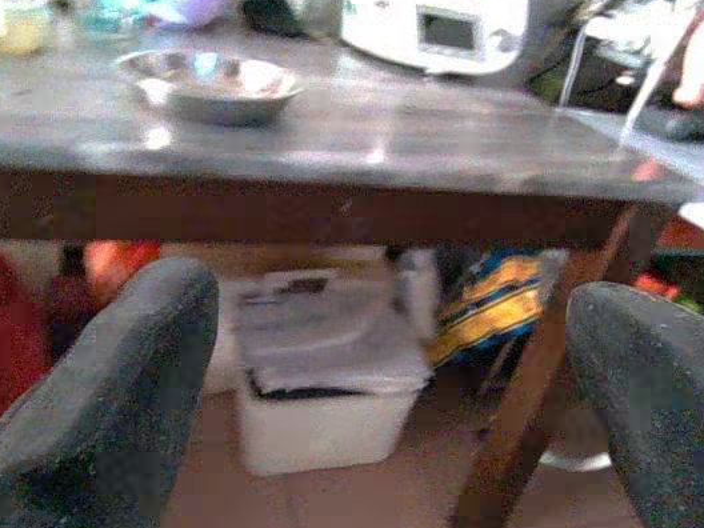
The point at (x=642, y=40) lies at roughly 89.8cm from the camera.
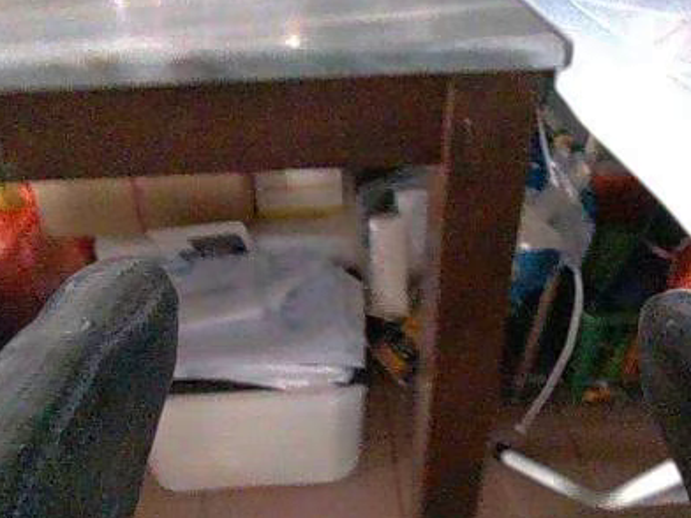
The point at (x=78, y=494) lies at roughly 6.9cm from the camera.
